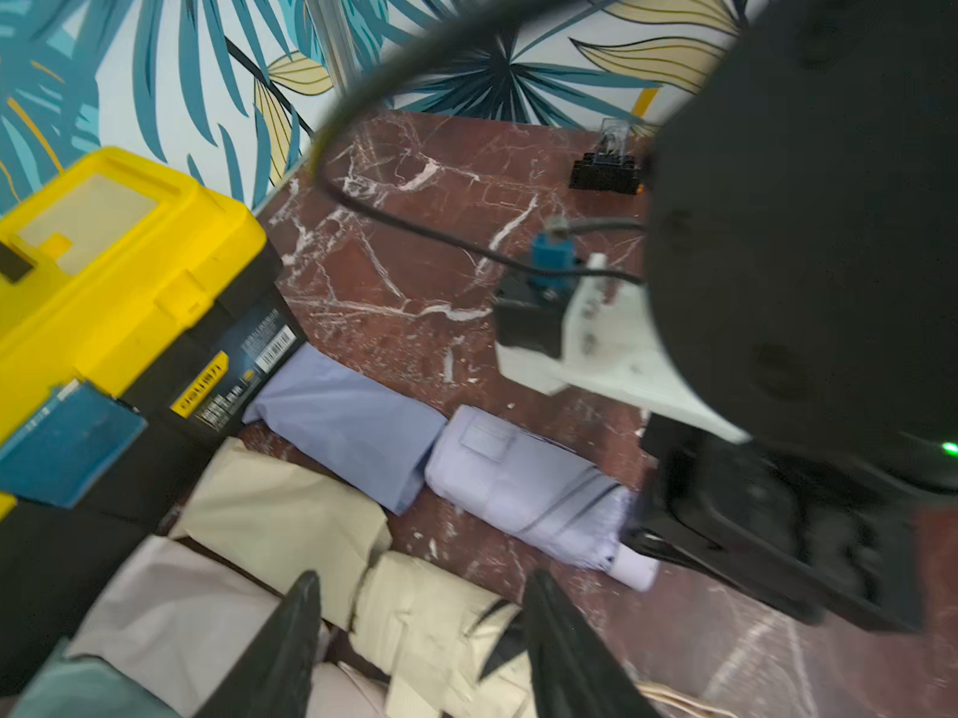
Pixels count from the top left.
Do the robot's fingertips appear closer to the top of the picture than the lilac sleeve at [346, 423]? No.
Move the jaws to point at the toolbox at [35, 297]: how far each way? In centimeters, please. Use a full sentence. You point straight at the toolbox at [35, 297] after moving 23.3 cm left and 0.9 cm up.
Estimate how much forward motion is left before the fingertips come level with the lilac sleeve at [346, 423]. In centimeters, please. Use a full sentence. The lilac sleeve at [346, 423] lies ahead of the gripper tips, along the gripper axis, by 21.5 cm.
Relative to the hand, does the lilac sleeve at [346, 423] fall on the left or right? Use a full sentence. Relative to my fingers, the lilac sleeve at [346, 423] is on my left.
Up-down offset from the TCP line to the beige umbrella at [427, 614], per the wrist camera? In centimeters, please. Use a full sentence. The vertical component of the beige umbrella at [427, 614]'s offset from the gripper axis, in the wrist image, is 15.1 cm down.
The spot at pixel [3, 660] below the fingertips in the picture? Yes.
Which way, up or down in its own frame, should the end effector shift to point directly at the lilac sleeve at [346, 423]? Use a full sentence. To aim directly at the lilac sleeve at [346, 423], the end effector must shift, in its own frame, down.
